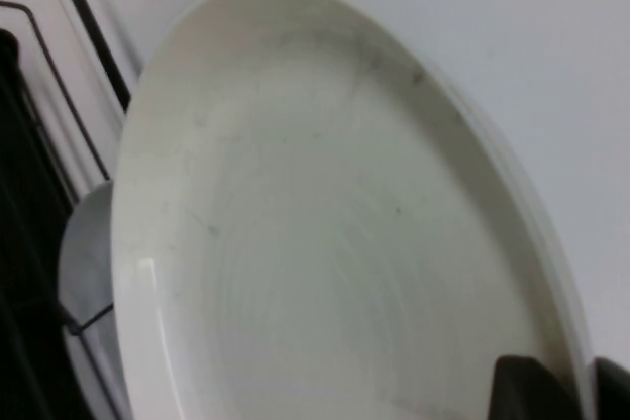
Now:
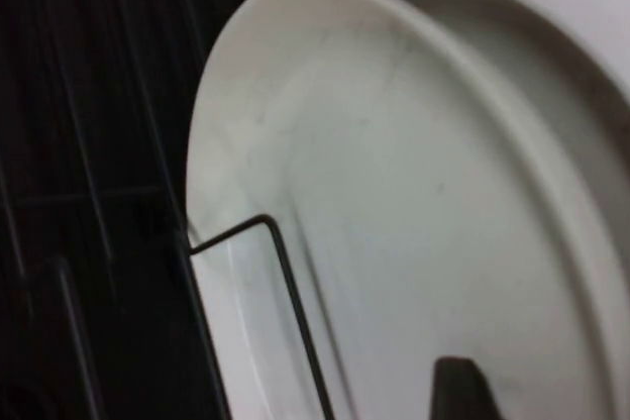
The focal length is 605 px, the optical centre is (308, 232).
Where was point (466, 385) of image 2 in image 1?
on the gripper
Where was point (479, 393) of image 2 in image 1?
on the gripper
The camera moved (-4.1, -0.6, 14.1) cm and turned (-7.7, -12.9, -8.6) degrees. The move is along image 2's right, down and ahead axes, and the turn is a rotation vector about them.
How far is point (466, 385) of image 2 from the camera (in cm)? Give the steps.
In image 1: it moves with the camera, so can't triangulate
Estimated depth ~ 10.1 cm
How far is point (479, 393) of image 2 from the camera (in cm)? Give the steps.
In image 1: it moves with the camera, so can't triangulate
Estimated depth ~ 9.9 cm
